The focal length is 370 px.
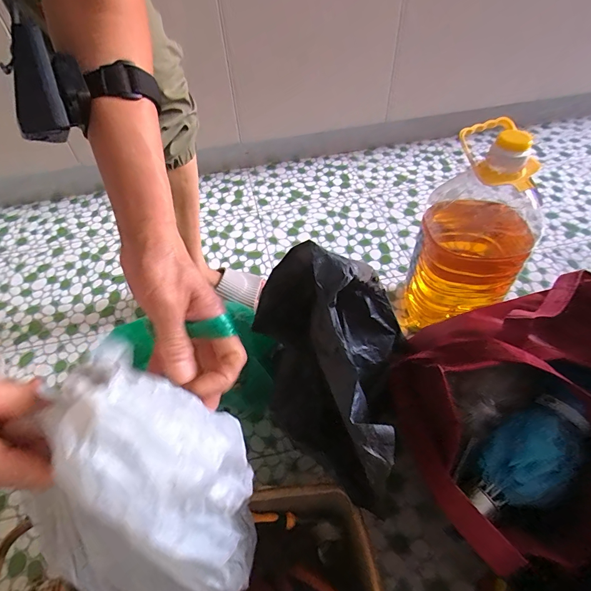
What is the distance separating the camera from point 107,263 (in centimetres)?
85.9

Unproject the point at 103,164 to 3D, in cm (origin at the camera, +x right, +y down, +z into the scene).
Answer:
(-15.2, -10.3, 29.1)

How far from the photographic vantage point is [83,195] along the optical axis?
3.459 ft

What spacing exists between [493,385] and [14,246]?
1088 mm

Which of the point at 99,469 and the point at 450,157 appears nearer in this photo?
the point at 99,469

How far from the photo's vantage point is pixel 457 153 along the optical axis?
113.9 centimetres

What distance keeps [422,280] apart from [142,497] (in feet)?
1.823

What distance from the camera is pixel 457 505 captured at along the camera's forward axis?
0.311 metres

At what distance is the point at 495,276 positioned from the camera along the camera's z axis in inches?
22.42

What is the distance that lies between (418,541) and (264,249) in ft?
2.077

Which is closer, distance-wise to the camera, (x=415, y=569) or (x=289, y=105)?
(x=415, y=569)

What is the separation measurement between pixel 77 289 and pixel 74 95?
0.651 metres

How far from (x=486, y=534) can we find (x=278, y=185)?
938 mm

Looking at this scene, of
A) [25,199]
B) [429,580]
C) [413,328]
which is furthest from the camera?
[25,199]

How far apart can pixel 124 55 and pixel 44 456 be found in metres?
0.288

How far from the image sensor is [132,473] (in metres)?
0.192

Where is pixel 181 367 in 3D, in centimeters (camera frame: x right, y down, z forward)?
(-8.0, 5.1, 25.8)

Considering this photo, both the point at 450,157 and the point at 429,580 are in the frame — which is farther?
the point at 450,157

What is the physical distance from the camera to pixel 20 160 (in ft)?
3.487

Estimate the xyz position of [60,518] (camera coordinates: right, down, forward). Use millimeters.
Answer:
(-171, 162, 267)

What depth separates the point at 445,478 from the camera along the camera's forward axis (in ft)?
1.064

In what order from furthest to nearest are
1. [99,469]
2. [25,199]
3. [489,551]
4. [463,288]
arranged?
1. [25,199]
2. [463,288]
3. [489,551]
4. [99,469]

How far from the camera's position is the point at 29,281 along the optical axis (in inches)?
33.01
